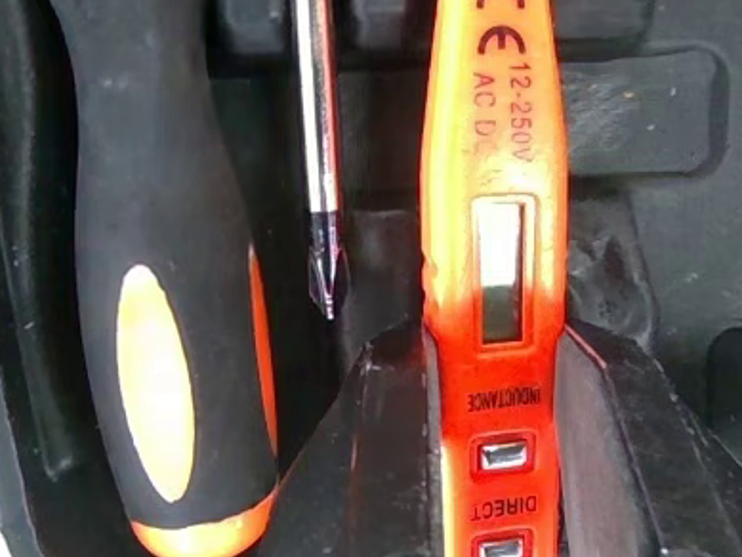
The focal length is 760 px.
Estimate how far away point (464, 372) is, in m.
0.096
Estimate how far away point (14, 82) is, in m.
0.087
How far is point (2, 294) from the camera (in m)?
0.090
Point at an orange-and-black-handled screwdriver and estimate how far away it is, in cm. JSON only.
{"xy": [166, 338], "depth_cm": 9.3}
